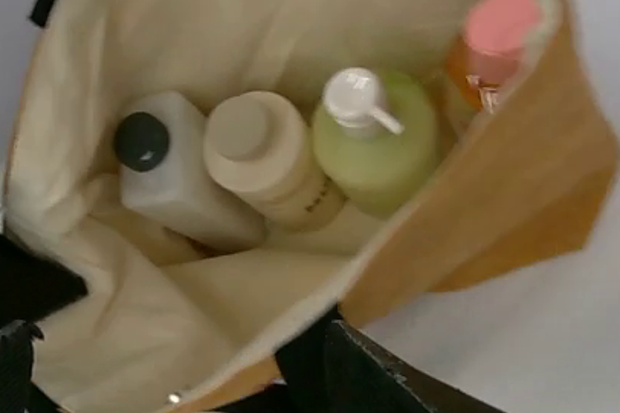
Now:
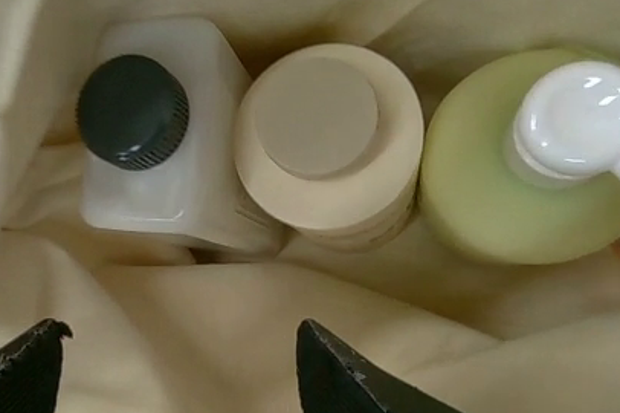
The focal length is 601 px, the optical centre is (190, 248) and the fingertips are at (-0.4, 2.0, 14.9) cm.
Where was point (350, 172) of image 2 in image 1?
[262, 152]
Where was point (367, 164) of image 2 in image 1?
[271, 146]
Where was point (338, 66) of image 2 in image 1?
[244, 99]
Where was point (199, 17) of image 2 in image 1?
[170, 90]
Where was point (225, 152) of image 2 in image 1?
[199, 162]
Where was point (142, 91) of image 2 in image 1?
[143, 126]
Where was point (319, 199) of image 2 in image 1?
[251, 172]
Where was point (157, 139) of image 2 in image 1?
[154, 150]
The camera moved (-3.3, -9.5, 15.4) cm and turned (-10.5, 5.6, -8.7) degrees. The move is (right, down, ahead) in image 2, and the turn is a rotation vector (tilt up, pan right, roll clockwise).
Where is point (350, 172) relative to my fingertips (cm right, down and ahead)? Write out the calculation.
Match in image 1: (262, 152)
Lens distortion: small
With the camera's turn undone = (262, 152) rotated by (10.5, -5.6, 8.7) degrees = (228, 44)
Shift in y = 44 - 172 = -128 px
Pixels from centre = 44 - 248 = -204 px
Depth = (focal length * move down - pixels from centre * move ahead) / shift = (601 * (-9.5) - (-204) * 15.4) / (-128) = (-5709.5 - (-3141.6)) / (-128) = -2567.9 / (-128) = 20.1 cm
Right of the camera = (x - centre x) * depth / focal length = (350 - 190) * 20.1 / 601 = 5.4 cm
Down from the camera = (y - centre y) * depth / focal length = (172 - 248) * 20.1 / 601 = -2.5 cm
Offset = (right, down, depth) - fingertips = (5.4, -2.5, 20.1) - (-0.4, 2.0, 14.9) = (5.8, -4.5, 5.2) cm
Is that point where the fingertips would close? no
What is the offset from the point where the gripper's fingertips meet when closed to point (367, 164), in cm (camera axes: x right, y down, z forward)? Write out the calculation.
Match in image 1: (271, 146)
Lens distortion: small
With the camera's turn undone = (271, 146) rotated by (10.5, -5.6, 8.7) degrees = (238, 39)
Shift in x = 238 - 367 = -129 px
Pixels from centre = 238 - 190 = 48 px
Depth = (focal length * move right - pixels from centre * move ahead) / shift = (601 * (-3.3) - 48 * 15.4) / (-129) = (-1983.3 - 739.2) / (-129) = -2722.5 / (-129) = 21.1 cm
Right of the camera = (x - centre x) * depth / focal length = (367 - 190) * 21.1 / 601 = 6.2 cm
Down from the camera = (y - centre y) * depth / focal length = (164 - 248) * 21.1 / 601 = -2.9 cm
Offset = (right, down, depth) - fingertips = (6.2, -2.9, 21.1) - (-0.4, 2.0, 14.9) = (6.6, -4.9, 6.2) cm
Is that point where the fingertips would close? no
